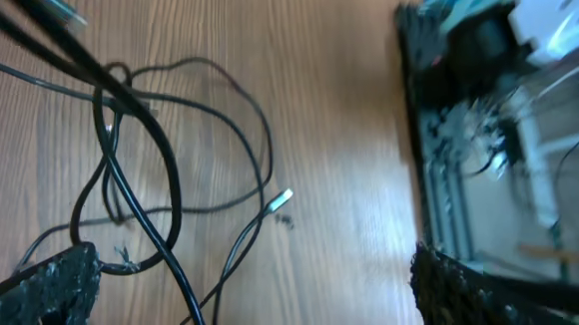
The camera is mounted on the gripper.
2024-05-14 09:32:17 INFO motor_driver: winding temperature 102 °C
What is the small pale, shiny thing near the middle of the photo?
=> It looks like the connector on the end of a cable.
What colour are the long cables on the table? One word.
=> Black
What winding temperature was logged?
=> 102 °C
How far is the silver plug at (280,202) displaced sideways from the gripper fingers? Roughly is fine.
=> The horizontal offset in the image from the tool tip to the silver plug at (280,202) is 24 mm right.
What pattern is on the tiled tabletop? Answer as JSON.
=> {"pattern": "wood grain", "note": "the tabletop is not tiled"}
